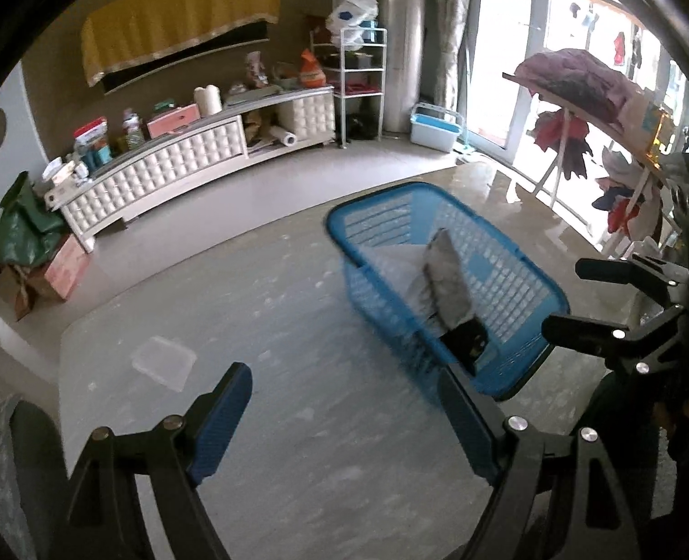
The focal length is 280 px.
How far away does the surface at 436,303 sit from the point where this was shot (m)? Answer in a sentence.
In camera coordinates, the surface at 436,303 has a depth of 0.276 m.
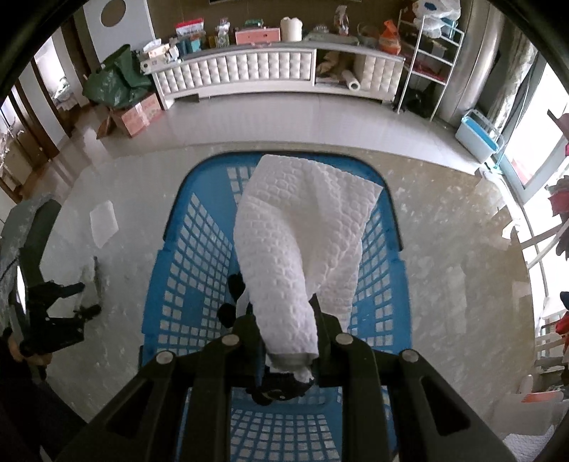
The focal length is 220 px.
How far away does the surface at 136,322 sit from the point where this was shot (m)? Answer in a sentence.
In camera coordinates, the surface at 136,322 has a depth of 0.219 m.
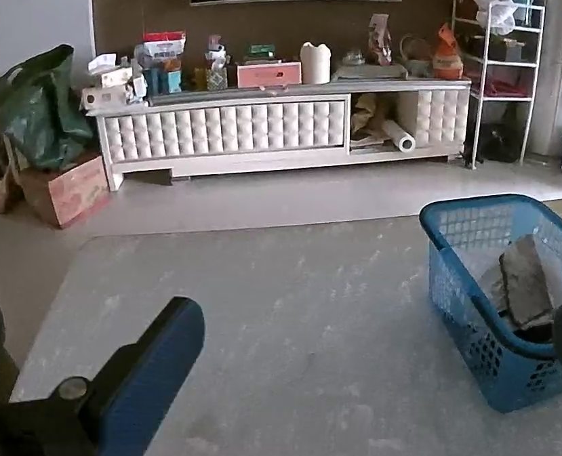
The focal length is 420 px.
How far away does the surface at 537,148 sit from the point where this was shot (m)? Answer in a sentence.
In camera coordinates, the surface at 537,148 has a depth of 1.798 m.
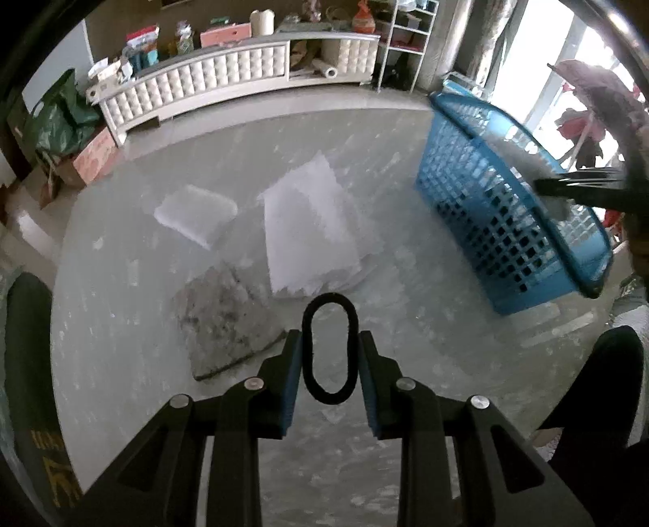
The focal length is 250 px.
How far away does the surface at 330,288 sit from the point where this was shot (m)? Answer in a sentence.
In camera coordinates, the surface at 330,288 has a depth of 0.220 m.
